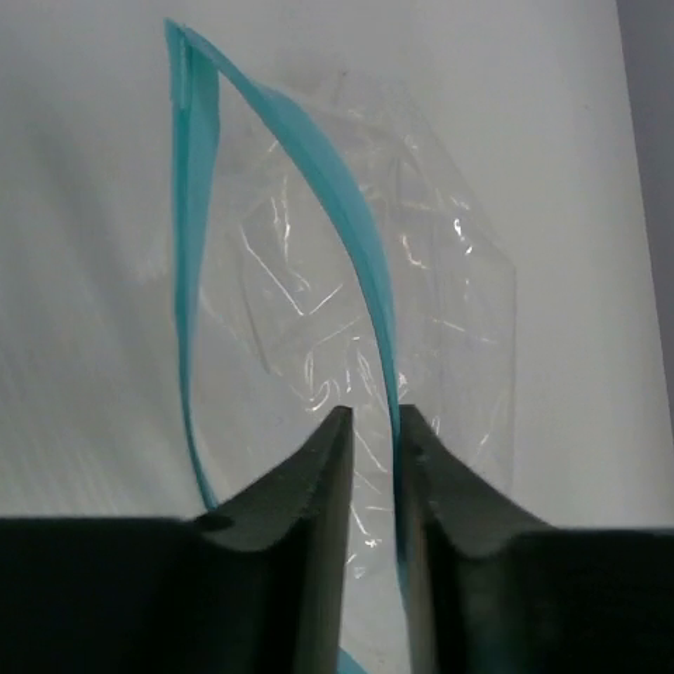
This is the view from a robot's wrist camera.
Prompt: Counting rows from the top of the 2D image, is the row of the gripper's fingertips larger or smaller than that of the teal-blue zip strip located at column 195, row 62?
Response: larger

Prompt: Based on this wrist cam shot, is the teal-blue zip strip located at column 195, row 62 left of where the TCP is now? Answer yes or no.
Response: yes

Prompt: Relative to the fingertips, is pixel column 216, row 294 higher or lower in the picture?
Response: higher

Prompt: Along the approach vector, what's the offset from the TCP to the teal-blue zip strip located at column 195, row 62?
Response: approximately 12.4 centimetres

